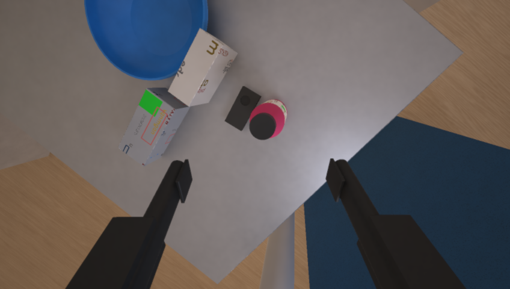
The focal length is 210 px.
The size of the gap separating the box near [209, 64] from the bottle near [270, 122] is 8.3 cm.
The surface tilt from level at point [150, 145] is 1 degree.
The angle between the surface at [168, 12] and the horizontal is 0 degrees.
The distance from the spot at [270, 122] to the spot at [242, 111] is 13.8 cm.
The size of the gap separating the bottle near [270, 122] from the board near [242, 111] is 0.9 cm.
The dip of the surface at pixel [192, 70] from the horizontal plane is 0 degrees.
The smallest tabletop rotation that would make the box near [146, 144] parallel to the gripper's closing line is 54 degrees.
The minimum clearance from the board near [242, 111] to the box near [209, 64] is 3.8 cm.
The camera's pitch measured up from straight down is 19 degrees.
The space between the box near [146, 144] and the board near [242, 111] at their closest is 7.2 cm.
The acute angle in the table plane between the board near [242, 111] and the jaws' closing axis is 60 degrees.
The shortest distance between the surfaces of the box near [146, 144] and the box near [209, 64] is 2.6 cm.
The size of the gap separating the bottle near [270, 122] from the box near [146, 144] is 13.1 cm.
